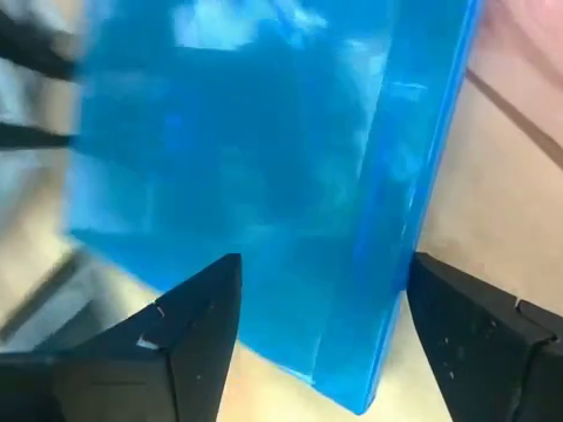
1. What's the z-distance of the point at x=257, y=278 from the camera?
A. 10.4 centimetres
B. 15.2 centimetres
B
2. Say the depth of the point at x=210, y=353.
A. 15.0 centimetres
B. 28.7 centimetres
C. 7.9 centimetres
C
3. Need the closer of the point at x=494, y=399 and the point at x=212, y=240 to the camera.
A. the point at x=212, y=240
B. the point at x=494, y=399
B
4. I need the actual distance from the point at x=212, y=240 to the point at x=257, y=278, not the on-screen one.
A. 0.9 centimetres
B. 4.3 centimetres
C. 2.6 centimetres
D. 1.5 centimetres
C
